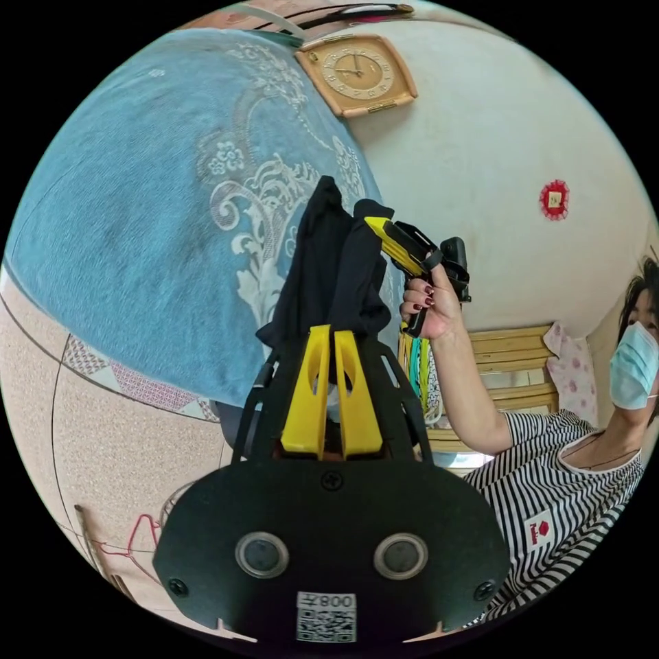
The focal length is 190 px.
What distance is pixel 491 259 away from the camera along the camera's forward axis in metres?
1.270

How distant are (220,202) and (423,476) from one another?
30.1 cm

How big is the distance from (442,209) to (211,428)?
1907 mm

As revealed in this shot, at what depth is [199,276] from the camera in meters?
0.166

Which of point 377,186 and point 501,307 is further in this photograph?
point 501,307

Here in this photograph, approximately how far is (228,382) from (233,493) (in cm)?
19.0

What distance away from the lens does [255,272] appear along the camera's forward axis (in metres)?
0.239

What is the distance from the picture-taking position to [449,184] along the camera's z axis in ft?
2.812

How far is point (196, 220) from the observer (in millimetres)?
157

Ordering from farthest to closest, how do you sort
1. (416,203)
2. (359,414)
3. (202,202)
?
(416,203), (202,202), (359,414)

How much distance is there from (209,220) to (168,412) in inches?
32.30

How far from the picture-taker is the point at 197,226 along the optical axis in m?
0.159

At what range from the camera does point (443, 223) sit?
3.709 ft

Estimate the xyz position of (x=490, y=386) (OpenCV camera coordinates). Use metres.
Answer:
(2.051, 0.662, 1.928)

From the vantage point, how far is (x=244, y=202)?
21.6 cm

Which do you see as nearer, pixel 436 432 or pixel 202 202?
pixel 202 202

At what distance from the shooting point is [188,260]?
0.505 ft

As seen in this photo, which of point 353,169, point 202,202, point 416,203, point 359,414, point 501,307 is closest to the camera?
point 359,414

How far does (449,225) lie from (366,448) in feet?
5.290

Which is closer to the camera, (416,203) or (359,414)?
(359,414)

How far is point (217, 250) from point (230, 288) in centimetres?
4.9

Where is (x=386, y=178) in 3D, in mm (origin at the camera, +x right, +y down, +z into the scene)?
(340, -982, 941)

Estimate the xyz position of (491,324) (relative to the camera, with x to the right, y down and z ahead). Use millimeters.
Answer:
(2195, -154, 2108)
